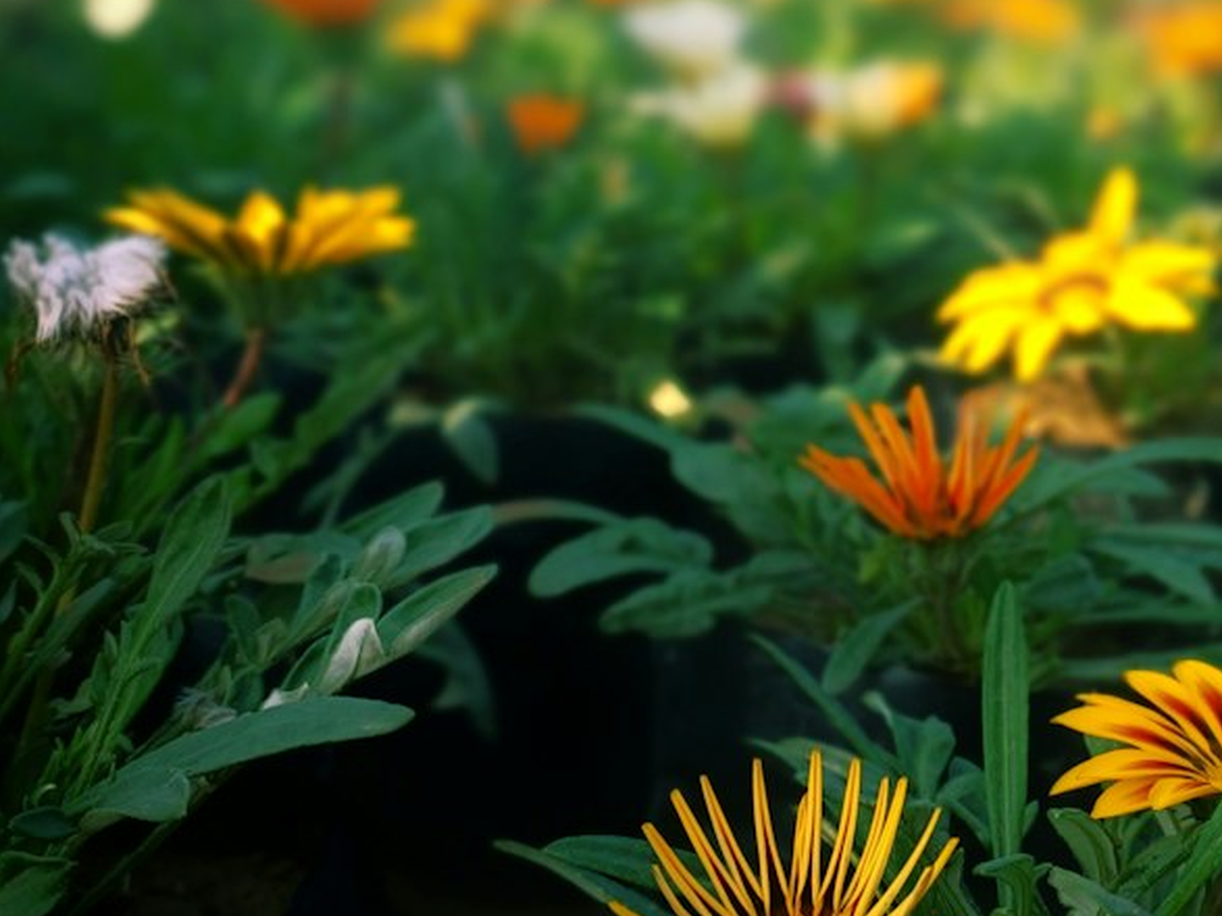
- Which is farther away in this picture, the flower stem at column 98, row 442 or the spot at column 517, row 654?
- The spot at column 517, row 654.
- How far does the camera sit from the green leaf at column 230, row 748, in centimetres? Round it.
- Around 41 centimetres.
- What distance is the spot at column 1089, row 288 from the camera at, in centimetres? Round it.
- Around 62 centimetres.
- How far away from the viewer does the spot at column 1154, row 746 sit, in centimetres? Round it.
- Around 43 centimetres.
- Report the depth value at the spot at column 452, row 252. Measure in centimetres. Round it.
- Around 75 centimetres.
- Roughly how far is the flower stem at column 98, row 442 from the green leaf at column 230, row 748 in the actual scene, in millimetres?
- Around 93 millimetres.
